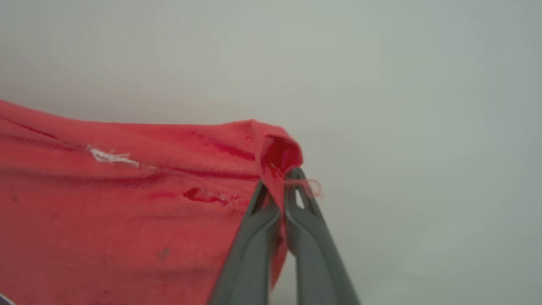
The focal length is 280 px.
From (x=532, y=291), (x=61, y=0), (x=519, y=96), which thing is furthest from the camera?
(x=532, y=291)

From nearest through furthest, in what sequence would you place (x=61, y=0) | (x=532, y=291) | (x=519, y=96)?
(x=519, y=96) < (x=61, y=0) < (x=532, y=291)

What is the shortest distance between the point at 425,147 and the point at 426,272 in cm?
17.3

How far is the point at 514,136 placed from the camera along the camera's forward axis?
0.740 feet

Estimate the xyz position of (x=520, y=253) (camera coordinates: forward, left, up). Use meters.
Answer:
(0.282, -0.273, -0.111)

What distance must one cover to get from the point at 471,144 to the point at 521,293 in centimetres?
23.5

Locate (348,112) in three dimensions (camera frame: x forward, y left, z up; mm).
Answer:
(238, -67, 35)

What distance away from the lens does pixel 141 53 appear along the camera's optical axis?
239 millimetres

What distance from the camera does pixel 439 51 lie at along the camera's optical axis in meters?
0.205

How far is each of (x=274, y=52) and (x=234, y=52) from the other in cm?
3.3

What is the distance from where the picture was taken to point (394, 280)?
0.332 metres

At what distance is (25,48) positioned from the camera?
0.253 metres

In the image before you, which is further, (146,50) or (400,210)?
(400,210)

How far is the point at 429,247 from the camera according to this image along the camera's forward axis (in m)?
0.298

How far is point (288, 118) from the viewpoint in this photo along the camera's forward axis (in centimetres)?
24.8

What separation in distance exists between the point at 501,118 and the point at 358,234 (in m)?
0.174

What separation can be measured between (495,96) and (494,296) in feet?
0.873

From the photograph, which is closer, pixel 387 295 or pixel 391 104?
pixel 391 104

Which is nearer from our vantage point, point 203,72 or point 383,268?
point 203,72

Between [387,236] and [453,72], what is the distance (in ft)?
0.595

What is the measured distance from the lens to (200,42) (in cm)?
22.7

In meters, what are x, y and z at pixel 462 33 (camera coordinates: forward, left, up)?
(0.197, -0.141, 0.088)

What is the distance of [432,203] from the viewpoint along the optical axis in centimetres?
27.0
